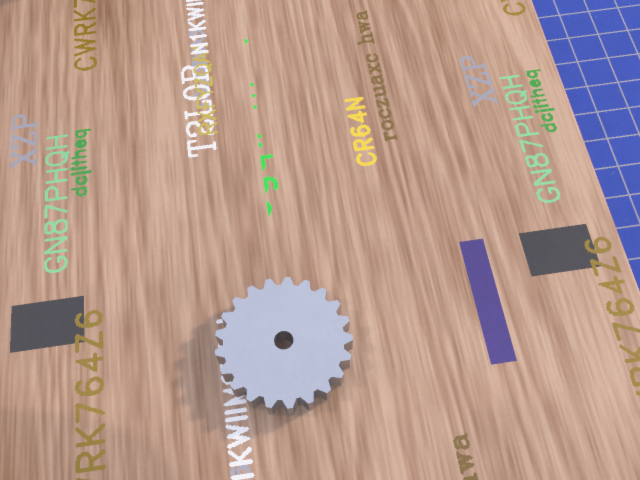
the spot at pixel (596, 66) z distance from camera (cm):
145.2
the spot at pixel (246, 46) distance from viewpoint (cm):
37.2
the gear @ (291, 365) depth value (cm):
28.8
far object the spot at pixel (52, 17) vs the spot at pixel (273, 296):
spot at pixel (52, 17)
